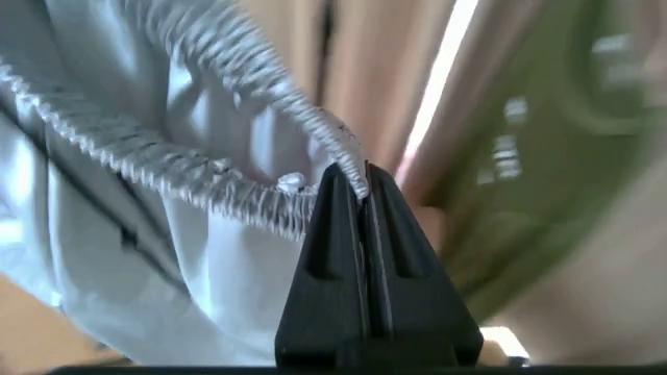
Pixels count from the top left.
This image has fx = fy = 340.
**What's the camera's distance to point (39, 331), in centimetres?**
approximately 98.5 cm

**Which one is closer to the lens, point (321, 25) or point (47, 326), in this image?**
point (321, 25)

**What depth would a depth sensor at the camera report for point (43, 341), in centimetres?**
approximately 97.0 cm

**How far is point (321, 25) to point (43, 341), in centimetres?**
approximately 115.8 cm

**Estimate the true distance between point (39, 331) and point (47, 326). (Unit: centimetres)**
approximately 2.3 cm

